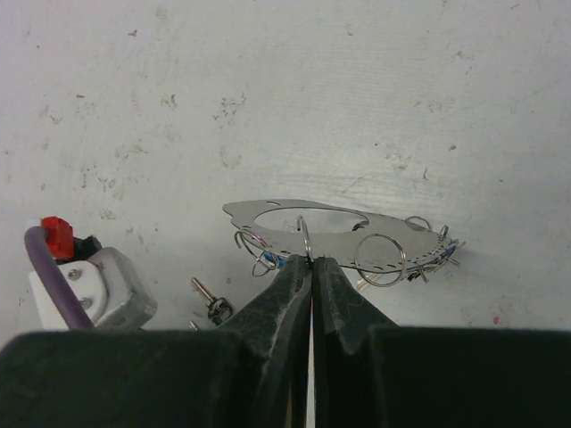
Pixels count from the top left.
### Depth comparison between the spot at pixel (472, 55) and the spot at pixel (179, 170): which is farther?
the spot at pixel (179, 170)

### From where this photo was taken, how far away is the spot at pixel (407, 81), in millimeters?
~303 millimeters

### Looking at this photo, what's the depth of the spot at pixel (208, 216), in millimeters?
~367 millimeters

### How far is the spot at pixel (138, 96) from where the picture was taken, in millimeters?
~411 millimeters

### What depth would a depth sensor at the camera report for the spot at pixel (484, 258), in millimeters?
~272 millimeters

### depth of the spot at pixel (356, 79)
Give it in millimeters.
~320 millimeters

